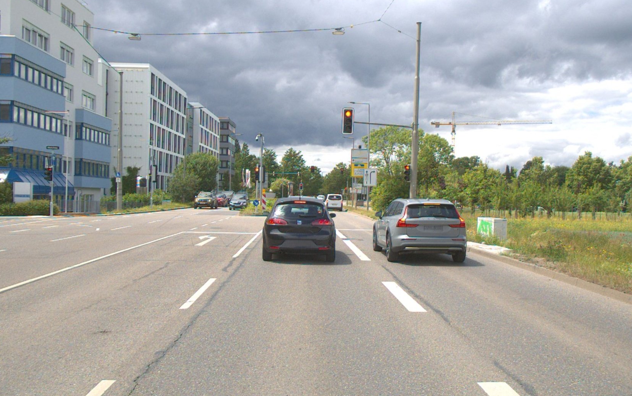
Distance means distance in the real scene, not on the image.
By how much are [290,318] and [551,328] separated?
3.19 meters

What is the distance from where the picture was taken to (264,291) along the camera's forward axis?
395 inches

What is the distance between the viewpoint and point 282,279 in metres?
11.4

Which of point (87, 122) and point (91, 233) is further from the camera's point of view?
point (87, 122)

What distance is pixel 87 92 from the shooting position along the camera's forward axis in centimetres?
6946

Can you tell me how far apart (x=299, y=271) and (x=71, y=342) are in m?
6.74

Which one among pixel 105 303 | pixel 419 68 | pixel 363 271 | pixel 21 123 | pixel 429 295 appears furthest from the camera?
pixel 21 123

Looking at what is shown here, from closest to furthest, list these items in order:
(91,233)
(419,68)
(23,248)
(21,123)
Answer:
(23,248) < (91,233) < (419,68) < (21,123)

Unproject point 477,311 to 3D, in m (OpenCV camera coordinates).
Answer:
(2.22, 1.48, 8.46)

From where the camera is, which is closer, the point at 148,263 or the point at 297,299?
the point at 297,299

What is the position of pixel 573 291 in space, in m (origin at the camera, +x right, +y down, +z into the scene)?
(4.35, 1.49, 10.42)

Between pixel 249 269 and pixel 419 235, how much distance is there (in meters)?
3.94

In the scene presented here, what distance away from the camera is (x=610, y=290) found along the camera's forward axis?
9.95 meters

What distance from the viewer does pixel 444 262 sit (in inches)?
585

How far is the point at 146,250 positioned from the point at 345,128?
1934 centimetres

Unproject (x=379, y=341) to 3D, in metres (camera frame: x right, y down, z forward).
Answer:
(0.67, 1.46, 6.62)

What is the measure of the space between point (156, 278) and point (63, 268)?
8.39 feet

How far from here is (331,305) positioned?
889 centimetres

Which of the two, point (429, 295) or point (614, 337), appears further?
point (429, 295)

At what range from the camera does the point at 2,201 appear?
139 ft

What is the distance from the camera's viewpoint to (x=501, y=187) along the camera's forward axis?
231 ft

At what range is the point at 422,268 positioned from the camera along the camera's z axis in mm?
13708

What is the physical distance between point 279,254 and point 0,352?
855 cm
